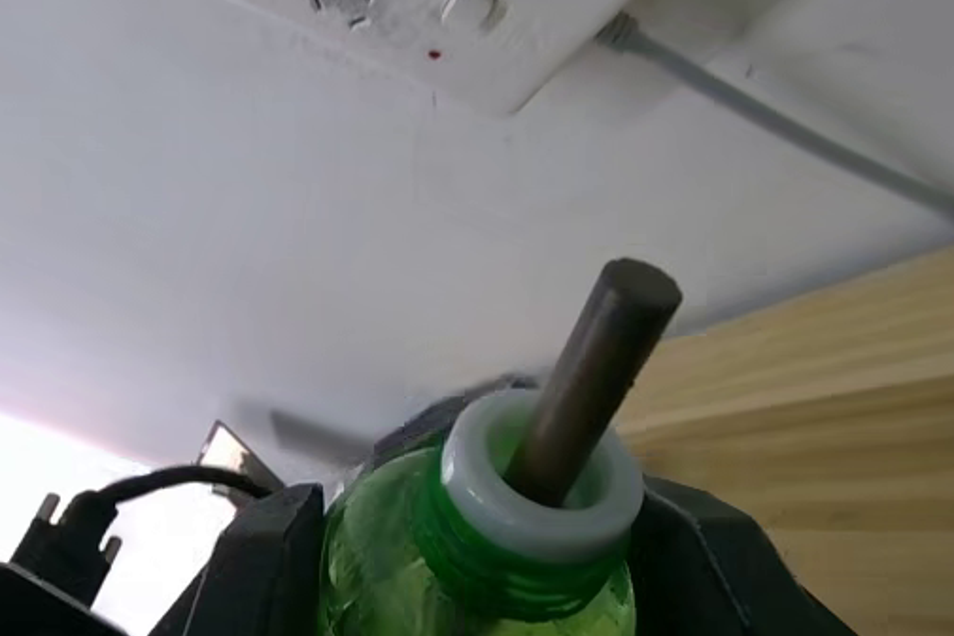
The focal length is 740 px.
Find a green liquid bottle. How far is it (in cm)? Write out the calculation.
Location: (477, 616)
Edges: (321, 581), (631, 592)
Span in the image = √((631 - 321)² + (592 - 581)²) = 310 px
Physical span ≈ 3.7 cm
Depth = focal length × physical span / span in the image = 740 × 3.7 / 310 = 8.8 cm
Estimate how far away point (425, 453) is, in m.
0.092
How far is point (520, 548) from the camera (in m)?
0.074
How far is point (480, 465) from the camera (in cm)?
7.5
